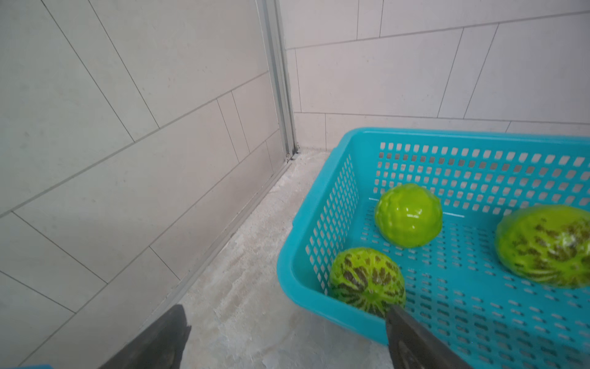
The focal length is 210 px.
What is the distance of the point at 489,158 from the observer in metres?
0.244

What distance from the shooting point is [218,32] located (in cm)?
29.4

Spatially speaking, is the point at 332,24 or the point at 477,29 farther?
the point at 332,24

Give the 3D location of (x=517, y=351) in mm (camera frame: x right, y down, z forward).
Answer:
(198, 126, 176)

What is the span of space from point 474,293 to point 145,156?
39.6 cm

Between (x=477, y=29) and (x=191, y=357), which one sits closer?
(x=191, y=357)

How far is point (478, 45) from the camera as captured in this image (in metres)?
0.315

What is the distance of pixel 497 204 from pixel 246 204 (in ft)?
1.246

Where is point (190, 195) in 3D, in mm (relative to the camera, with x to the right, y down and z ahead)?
(-146, 2, 312)

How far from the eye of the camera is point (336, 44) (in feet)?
1.290

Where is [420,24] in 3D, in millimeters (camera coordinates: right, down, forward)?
(213, -253, 328)

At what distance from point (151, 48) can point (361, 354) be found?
1.231 ft

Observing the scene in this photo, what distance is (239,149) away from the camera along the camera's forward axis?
1.227ft

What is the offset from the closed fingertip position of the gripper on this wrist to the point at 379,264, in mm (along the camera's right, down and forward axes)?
(83, 9, 89)

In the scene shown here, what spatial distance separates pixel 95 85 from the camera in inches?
8.05

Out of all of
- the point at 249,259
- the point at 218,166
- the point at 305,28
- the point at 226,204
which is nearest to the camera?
the point at 249,259

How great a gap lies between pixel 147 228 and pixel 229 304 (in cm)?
14.4

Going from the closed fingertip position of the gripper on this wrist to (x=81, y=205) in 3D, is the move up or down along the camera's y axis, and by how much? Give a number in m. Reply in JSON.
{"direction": "up", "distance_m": 0.039}

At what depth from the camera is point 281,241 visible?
0.308 meters

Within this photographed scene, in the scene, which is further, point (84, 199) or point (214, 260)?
point (214, 260)

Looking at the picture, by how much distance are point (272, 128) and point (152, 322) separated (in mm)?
361

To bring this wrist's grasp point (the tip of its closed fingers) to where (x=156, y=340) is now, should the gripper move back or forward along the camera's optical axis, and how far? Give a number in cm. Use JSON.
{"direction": "back", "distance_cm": 2.3}

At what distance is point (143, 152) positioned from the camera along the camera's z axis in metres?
0.251

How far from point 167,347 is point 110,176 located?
0.227m

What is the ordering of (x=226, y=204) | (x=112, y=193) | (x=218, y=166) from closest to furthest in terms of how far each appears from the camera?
(x=112, y=193), (x=218, y=166), (x=226, y=204)

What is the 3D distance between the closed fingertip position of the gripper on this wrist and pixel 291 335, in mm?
150

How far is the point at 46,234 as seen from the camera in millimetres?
200
